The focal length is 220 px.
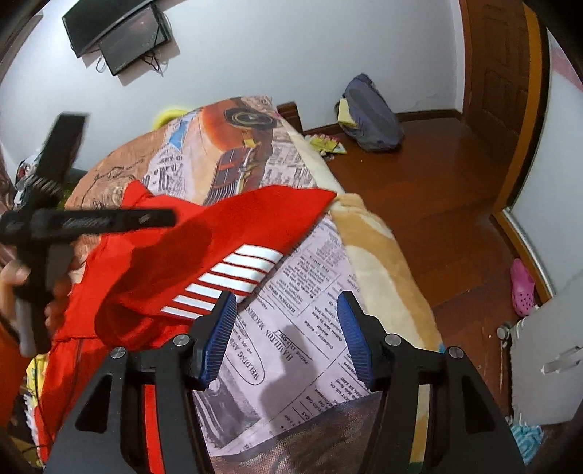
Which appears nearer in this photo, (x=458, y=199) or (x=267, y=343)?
(x=267, y=343)

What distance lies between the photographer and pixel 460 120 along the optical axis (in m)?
1.22

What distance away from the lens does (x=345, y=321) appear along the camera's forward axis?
101mm

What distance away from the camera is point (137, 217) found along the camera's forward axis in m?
0.16

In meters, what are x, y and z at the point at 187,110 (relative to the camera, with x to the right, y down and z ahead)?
(-0.588, -0.786, 1.104)

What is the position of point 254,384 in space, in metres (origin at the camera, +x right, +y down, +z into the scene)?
(-0.023, 0.111, 0.146)

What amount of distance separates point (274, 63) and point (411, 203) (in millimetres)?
1044

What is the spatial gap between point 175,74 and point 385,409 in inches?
57.69

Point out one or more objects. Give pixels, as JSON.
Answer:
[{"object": "striped sleeve", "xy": [226, 237]}]

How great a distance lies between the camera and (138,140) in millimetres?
584

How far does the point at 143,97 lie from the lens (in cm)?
94.9

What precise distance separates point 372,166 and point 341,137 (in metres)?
0.36

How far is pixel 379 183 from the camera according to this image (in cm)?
100.8

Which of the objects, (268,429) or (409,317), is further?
(409,317)

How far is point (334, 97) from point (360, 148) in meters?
0.38

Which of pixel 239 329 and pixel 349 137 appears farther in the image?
pixel 349 137

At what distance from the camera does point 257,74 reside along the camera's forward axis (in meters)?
1.02

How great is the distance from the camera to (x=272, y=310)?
185mm
